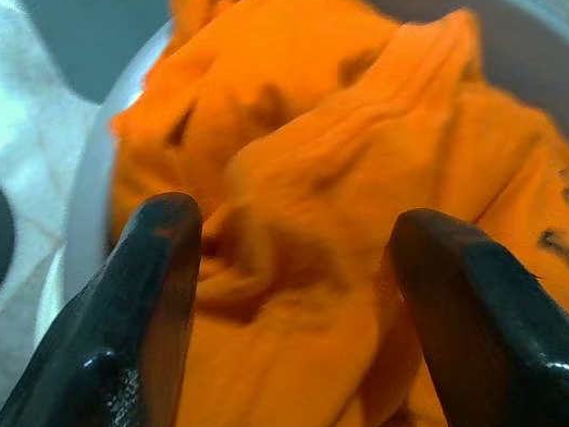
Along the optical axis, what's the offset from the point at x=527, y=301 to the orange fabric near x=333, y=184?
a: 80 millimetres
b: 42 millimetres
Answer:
b
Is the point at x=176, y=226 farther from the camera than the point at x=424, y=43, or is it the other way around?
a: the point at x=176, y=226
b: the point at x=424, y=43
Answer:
b
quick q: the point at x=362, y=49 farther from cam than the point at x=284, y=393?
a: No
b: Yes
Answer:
b
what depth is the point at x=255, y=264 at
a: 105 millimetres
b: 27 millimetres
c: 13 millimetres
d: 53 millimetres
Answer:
a
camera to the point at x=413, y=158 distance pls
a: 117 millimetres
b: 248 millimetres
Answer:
a
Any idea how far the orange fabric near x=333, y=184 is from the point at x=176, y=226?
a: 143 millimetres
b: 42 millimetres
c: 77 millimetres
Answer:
b
